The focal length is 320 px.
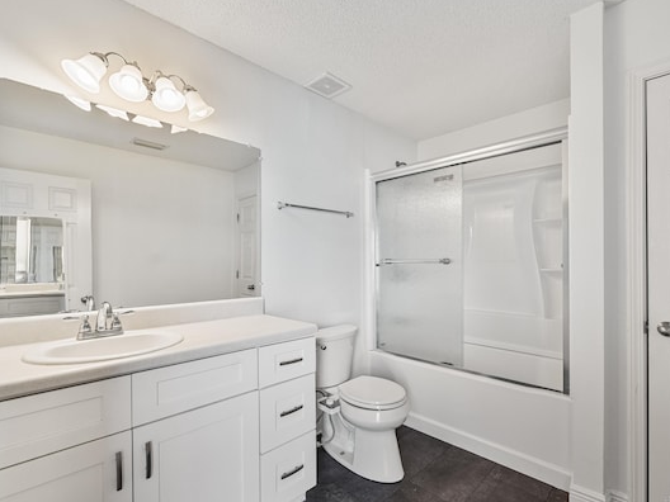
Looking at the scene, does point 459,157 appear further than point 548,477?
Yes

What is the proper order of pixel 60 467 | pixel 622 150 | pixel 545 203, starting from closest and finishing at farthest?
pixel 60 467 < pixel 622 150 < pixel 545 203

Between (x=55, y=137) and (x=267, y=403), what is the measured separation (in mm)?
1405

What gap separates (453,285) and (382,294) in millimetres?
586

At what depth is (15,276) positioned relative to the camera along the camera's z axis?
4.47 feet

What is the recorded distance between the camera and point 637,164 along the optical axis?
1315 mm

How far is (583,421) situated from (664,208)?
1.02 m

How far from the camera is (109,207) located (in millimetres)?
1542

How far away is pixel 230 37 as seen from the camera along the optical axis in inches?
70.0

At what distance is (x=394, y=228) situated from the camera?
255 centimetres

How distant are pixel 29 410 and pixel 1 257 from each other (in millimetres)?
701

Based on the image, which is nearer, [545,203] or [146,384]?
[146,384]

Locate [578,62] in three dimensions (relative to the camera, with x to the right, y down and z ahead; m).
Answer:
(1.16, -0.89, 1.44)

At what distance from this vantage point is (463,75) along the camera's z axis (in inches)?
79.0

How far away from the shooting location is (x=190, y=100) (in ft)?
5.57

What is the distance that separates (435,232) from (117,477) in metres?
2.09

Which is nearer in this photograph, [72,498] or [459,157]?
[72,498]

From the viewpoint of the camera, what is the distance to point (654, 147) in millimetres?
1284

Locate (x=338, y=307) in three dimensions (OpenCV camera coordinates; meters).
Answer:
(0.04, 0.42, 2.39)

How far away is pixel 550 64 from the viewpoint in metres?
1.84

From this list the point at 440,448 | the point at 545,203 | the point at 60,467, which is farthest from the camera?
the point at 545,203

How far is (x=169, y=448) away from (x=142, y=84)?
1535 mm

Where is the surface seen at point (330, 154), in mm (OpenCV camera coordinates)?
(-16, -701, 2358)
